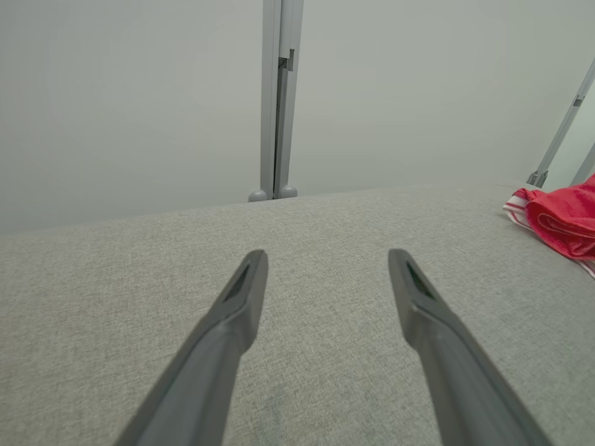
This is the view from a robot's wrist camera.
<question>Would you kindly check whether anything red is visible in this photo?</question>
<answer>Yes, there is</answer>
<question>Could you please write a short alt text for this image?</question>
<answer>Two dark gripper fingers over a grey surface, with a crumpled red and white cloth at the right and pale panels behind.</answer>
<question>Estimate the true distance between the grey post seen at (276, 99) and the surface at (296, 105). Use a full sentence.</question>
<answer>The estimated distance from the surface at (296, 105) to the grey post seen at (276, 99) is 45 millimetres.</answer>
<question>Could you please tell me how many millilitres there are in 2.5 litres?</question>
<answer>2,500 millilitres</answer>
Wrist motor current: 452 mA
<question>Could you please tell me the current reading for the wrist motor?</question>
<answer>The wrist motor current reads 452 mA.</answer>
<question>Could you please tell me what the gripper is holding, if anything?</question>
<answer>Nothing</answer>
<question>Identify the one closer to the camera: the surface at (314, 282) or the grey post seen at (276, 99). Use a full sentence.</question>
<answer>Depth-wise, of the surface at (314, 282) and the grey post seen at (276, 99), the nearer is the surface at (314, 282).</answer>
<question>I'm trying to figure out if the surface at (61, 336) or the surface at (75, 424) is closer to the camera. Which? Use a full sentence.</question>
<answer>Checking the surface at (61, 336) against the surface at (75, 424), the one with less depth is the surface at (75, 424).</answer>
